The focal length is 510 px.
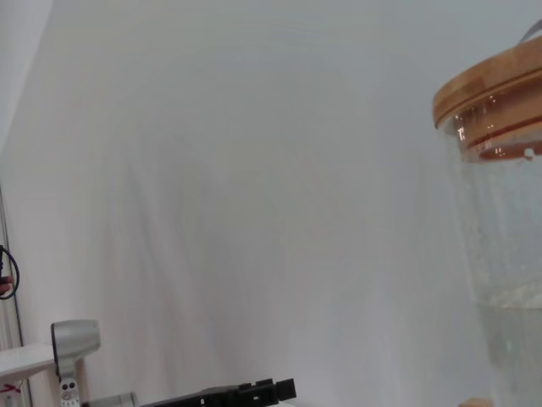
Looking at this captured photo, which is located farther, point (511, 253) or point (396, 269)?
point (396, 269)

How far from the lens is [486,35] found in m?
0.323

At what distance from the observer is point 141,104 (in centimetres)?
63.6

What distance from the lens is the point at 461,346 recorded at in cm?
34.5

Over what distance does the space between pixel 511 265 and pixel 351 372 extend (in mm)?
184

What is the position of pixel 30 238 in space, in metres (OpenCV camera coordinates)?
(-0.475, 0.065, 0.998)

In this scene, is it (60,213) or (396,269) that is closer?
(396,269)

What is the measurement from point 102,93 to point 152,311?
0.308m

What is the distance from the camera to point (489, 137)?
253 millimetres

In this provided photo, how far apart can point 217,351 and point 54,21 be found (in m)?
0.610

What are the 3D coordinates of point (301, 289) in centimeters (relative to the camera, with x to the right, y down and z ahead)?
(2.2, 7.4, 44.7)

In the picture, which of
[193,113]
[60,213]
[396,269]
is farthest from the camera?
[60,213]

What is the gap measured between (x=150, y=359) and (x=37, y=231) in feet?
1.438

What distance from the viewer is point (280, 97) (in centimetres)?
45.5

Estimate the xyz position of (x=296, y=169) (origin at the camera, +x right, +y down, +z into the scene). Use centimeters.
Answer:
(1.7, -3.1, 44.5)

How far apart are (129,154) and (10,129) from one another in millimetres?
510

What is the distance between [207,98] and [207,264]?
0.576ft

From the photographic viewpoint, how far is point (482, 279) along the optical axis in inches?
11.31

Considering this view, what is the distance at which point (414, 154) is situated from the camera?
0.363 meters

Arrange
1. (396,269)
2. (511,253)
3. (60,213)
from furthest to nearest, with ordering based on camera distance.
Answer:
(60,213)
(396,269)
(511,253)

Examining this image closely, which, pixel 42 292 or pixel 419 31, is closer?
pixel 419 31

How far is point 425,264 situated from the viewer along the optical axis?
0.361 meters

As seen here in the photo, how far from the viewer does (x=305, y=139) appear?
43.6 centimetres
